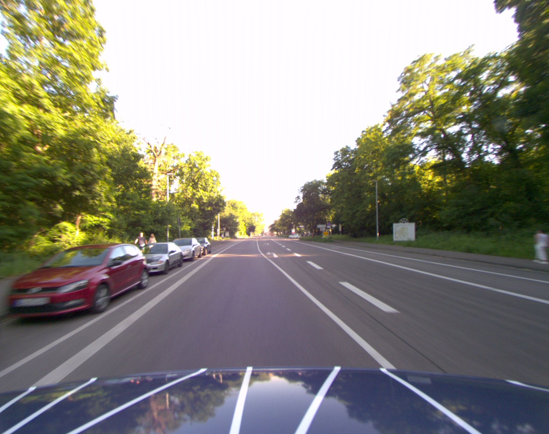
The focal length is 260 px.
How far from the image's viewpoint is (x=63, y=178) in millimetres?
11469

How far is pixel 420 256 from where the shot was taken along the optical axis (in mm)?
19358

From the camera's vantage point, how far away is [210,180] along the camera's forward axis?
2012 inches

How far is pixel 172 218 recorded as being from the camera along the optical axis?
26810mm

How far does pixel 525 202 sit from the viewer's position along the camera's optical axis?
952 inches

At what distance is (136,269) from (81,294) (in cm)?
241

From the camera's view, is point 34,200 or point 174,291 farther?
point 34,200

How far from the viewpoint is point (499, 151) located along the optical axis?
27.4 m

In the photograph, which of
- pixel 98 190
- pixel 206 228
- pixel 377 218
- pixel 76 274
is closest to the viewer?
pixel 76 274

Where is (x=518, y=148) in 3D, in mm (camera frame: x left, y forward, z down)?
(-20955, 25382, -5789)

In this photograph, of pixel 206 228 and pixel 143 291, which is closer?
pixel 143 291

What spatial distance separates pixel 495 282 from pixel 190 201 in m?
50.7

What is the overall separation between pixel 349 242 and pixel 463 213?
55.4ft

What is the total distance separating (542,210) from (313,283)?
2474 cm

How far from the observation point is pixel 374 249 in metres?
26.7

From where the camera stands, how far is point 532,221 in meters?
22.1

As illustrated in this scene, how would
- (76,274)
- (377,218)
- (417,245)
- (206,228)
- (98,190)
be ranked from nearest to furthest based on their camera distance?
(76,274) < (98,190) < (417,245) < (377,218) < (206,228)

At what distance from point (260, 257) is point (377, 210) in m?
27.7

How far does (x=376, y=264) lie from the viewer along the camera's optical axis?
538 inches

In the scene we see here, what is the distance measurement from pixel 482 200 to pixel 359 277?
21.0 metres

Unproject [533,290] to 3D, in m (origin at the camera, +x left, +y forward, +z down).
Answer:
(-7.43, 8.17, 2.16)

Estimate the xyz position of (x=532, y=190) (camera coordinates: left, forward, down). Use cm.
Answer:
(-2231, 2534, -216)

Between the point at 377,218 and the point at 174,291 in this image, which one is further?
the point at 377,218
